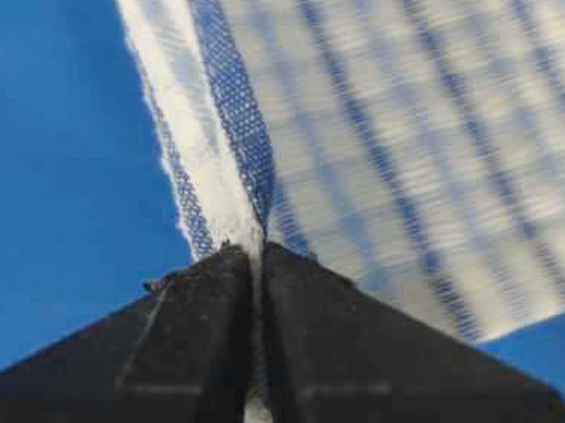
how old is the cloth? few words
Can't tell from a photo.
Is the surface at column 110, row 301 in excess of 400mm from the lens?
No.
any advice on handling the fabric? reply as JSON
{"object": "cloth", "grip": "pinch firmly at the edge", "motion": "lift slowly", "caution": "avoid snagging the weave"}
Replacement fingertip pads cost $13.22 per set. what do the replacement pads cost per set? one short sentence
They cost $13.22 per set.
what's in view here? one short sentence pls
A white and blue patterned cloth, a pair of black gripper fingers and a blue surface behind them.
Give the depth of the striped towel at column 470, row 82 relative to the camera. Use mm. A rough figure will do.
244mm.
